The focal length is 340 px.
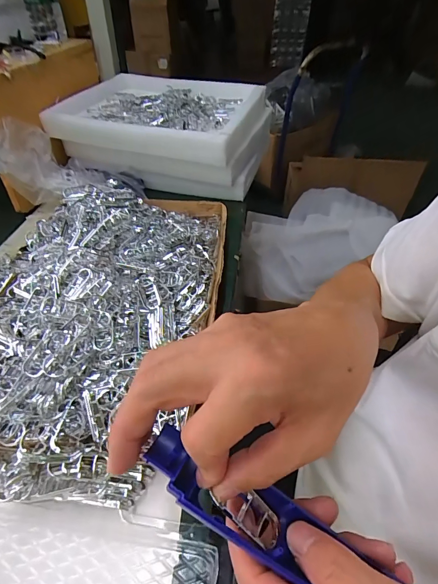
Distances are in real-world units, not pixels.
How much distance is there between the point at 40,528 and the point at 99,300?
0.211 m

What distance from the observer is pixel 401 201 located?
1466mm

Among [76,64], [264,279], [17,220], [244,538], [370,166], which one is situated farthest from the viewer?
[370,166]

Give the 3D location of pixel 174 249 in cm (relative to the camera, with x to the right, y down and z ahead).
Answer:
(-6.0, -5.8, 46.3)

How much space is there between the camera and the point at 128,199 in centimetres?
55.7

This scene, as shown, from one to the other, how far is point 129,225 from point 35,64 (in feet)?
1.206

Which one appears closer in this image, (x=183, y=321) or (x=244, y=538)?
(x=244, y=538)

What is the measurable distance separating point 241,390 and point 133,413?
60mm

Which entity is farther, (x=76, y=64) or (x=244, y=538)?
(x=76, y=64)

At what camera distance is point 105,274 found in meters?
0.408

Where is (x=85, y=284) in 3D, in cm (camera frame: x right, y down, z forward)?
(-15.6, -0.9, 39.4)

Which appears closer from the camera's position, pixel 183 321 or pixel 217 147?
pixel 183 321

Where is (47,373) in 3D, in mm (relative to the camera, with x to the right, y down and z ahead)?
(-159, 76, 312)

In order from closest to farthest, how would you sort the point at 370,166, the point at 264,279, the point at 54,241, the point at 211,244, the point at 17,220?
the point at 54,241
the point at 211,244
the point at 17,220
the point at 264,279
the point at 370,166

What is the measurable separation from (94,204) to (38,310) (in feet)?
0.689

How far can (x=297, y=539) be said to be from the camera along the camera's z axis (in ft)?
0.606

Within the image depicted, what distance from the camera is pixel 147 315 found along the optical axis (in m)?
0.380

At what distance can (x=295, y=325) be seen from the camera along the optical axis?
0.193m

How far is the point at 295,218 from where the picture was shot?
1220 mm

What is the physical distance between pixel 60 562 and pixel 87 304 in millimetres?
227

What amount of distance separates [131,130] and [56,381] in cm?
44.6

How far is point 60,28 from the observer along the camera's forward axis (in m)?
0.687

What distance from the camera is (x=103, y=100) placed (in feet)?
2.297
